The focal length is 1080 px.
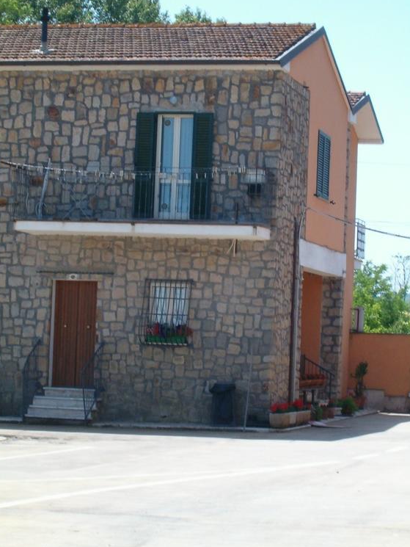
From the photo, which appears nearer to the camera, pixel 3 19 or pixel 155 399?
pixel 155 399

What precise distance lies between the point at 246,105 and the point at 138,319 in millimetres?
4828

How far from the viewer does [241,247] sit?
21.6 metres

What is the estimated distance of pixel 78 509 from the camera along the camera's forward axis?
33.3 ft

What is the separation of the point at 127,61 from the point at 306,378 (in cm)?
862

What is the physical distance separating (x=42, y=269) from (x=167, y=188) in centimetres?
308

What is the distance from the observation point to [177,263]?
71.8 ft

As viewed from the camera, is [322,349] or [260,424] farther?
[322,349]

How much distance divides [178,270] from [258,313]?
186cm

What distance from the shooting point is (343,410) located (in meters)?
26.1

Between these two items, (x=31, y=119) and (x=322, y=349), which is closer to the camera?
(x=31, y=119)

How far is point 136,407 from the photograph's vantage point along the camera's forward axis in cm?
2180

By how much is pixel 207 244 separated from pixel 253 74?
11.6 ft

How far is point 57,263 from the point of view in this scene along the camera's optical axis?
22.3 m

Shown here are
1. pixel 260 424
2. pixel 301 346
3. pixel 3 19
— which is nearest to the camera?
pixel 260 424

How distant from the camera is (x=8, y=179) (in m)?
22.5

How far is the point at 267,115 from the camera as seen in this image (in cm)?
2163

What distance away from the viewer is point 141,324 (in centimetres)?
2184

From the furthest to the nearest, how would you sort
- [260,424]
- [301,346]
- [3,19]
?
[3,19] > [301,346] > [260,424]

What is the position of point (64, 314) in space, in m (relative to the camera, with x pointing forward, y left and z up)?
(22.50, 2.92, -0.86)

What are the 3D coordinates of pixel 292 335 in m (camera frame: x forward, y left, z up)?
(22.94, -1.85, -1.31)

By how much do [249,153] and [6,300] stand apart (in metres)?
5.86

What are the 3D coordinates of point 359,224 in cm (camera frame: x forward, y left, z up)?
(2912, -415, 132)
